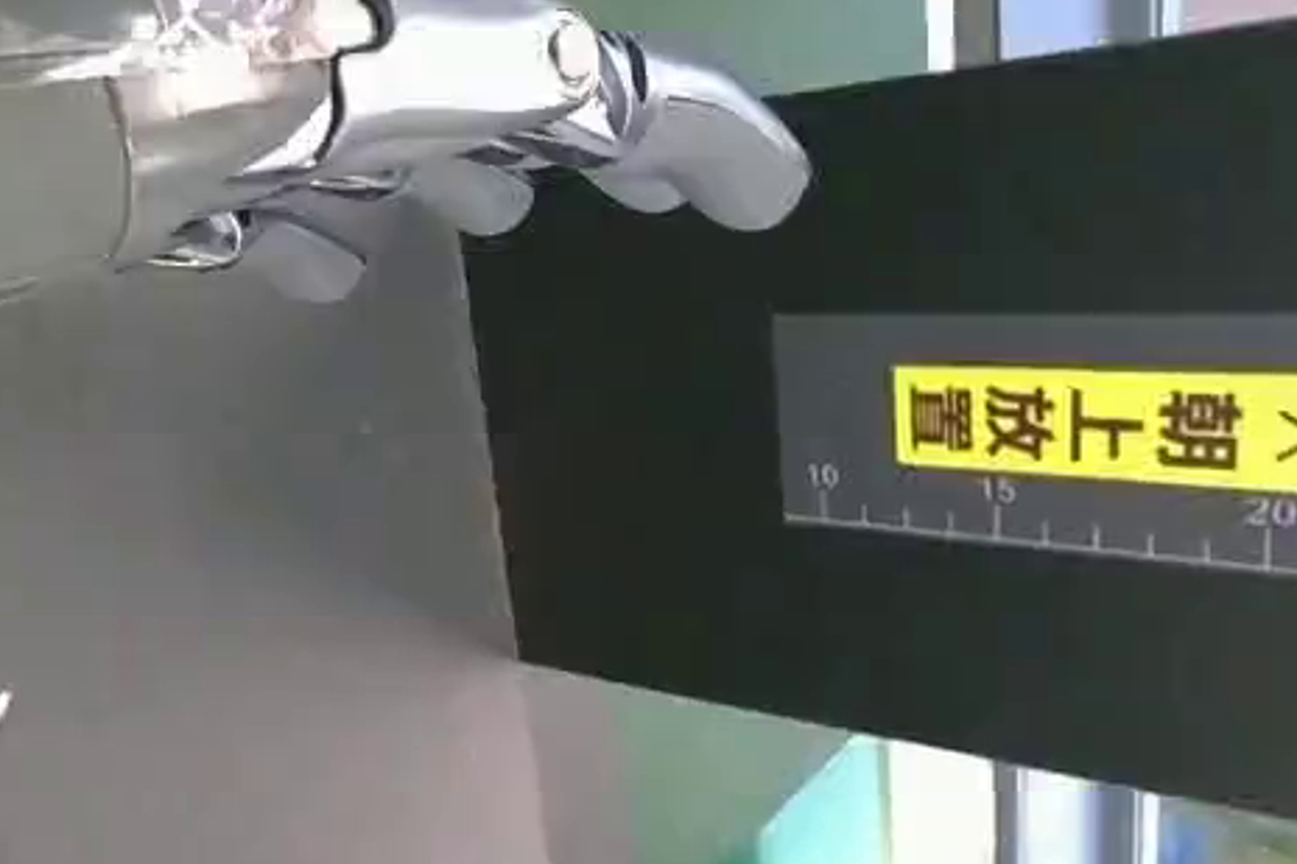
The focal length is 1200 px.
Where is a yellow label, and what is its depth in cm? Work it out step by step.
Location: (1217, 432)
Opposite edges: (1159, 486), (1166, 374)
Span in pixels = √((1166 - 1159)² + (486 - 374)²) = 112 px
True span ≈ 1.9 cm
Depth = focal length × true span / span in pixels = 1200 × 1.9 / 112 = 20.4 cm
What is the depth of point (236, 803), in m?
0.261
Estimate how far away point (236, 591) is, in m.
0.257
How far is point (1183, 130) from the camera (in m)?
0.190
